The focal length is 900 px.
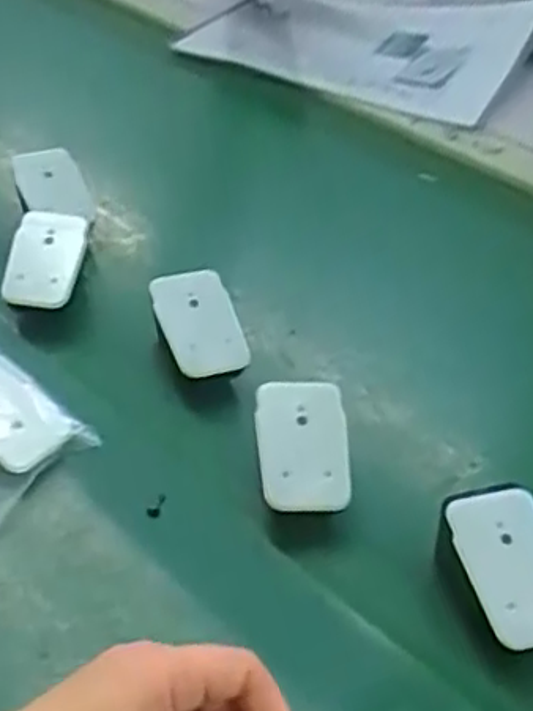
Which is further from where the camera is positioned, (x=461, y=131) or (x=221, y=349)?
(x=461, y=131)

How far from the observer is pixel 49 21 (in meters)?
0.751

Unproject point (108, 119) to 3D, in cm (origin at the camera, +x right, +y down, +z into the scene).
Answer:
(-15.9, -23.5, 91.2)

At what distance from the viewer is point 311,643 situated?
0.381 metres

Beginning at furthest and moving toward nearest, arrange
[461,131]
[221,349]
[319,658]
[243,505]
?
[461,131]
[221,349]
[243,505]
[319,658]

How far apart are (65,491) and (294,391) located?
0.123 meters

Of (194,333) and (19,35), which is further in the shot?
(19,35)

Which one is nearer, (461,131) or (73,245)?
(73,245)

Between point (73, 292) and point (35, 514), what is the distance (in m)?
0.157

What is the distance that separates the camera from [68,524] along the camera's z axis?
1.357 feet

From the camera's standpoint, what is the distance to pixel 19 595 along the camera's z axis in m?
0.383

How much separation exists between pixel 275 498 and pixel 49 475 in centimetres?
11.8

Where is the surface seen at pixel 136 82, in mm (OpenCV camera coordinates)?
(-121, -250, 847)

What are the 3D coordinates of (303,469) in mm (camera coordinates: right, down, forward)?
(18, 55, 431)

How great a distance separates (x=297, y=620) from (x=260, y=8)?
2.101 ft

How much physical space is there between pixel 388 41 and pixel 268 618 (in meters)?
0.577

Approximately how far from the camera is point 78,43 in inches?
30.74

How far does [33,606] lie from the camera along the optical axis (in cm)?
37.8

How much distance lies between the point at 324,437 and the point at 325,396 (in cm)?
2.1

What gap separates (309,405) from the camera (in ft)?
1.461

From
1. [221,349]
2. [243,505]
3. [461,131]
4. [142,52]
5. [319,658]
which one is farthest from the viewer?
[142,52]

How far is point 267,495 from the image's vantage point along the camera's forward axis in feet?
1.376

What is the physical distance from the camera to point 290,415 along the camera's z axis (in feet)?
1.452
